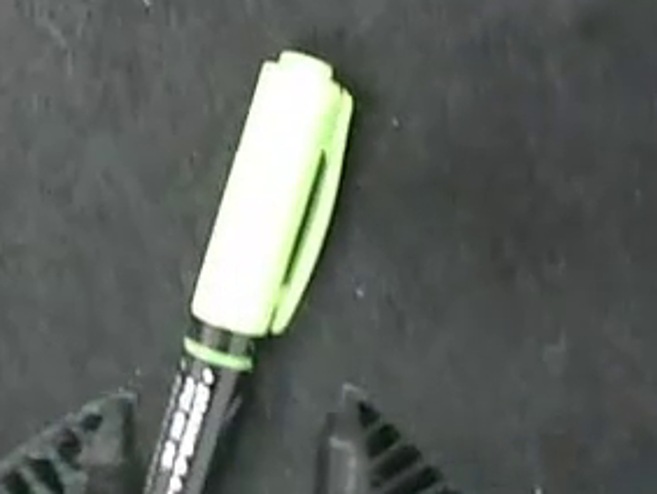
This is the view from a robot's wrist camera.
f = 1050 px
Next: overall length of the lime green cap seen at (x=273, y=217).
A. 0.041 m
B. 0.022 m
Answer:
A.
Give your best guess for how wide the lime green cap seen at (x=273, y=217) is.
A. 0.017 m
B. 0.033 m
Answer:
A.
